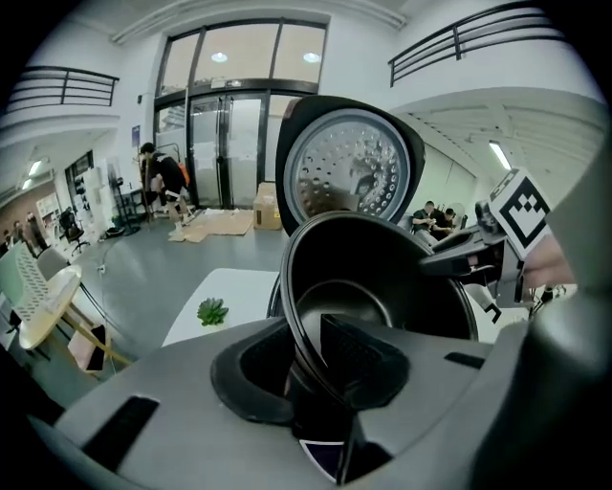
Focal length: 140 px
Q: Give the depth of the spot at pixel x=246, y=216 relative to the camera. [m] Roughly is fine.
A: 2.72 m
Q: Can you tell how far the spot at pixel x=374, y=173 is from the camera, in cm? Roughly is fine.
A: 22 cm
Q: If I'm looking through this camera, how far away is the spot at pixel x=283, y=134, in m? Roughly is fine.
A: 0.16 m
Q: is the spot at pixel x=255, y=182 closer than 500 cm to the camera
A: yes
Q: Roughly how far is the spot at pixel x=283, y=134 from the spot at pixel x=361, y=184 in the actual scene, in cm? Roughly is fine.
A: 15 cm
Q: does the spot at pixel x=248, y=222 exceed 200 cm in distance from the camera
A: yes
